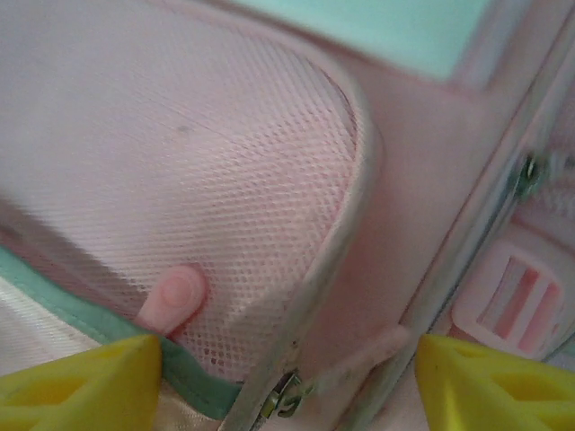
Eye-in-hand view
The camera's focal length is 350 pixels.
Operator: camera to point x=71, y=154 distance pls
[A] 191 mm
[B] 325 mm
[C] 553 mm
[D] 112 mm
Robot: D
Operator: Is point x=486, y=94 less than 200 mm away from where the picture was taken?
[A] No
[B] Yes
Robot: B
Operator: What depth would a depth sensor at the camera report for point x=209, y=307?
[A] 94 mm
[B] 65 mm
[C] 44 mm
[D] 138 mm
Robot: A
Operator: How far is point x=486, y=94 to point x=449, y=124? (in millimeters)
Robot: 13 mm
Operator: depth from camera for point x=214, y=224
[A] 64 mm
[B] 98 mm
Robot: B
